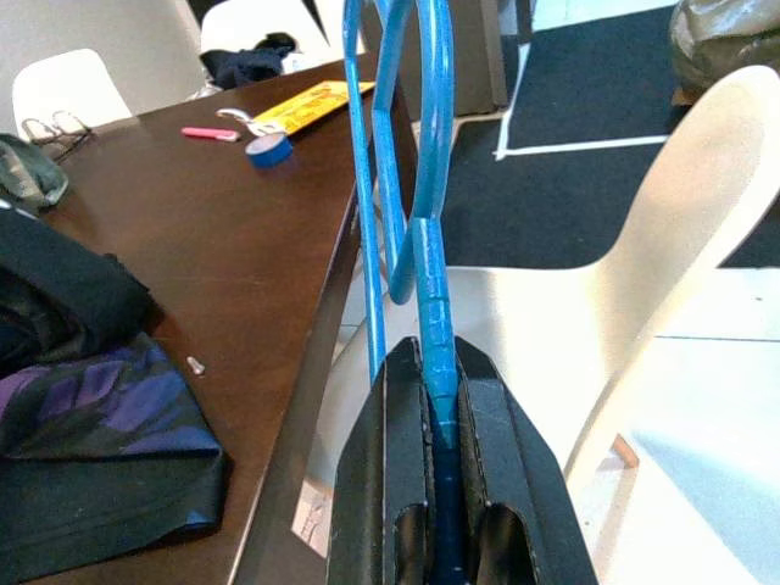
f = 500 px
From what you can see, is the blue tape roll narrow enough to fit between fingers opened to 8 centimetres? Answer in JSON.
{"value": true}

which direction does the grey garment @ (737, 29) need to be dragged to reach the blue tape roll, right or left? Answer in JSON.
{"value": "left"}

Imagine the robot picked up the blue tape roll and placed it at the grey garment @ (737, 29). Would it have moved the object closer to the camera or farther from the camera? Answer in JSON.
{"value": "farther"}

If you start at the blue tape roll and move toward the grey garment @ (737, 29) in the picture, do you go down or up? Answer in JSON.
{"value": "up"}

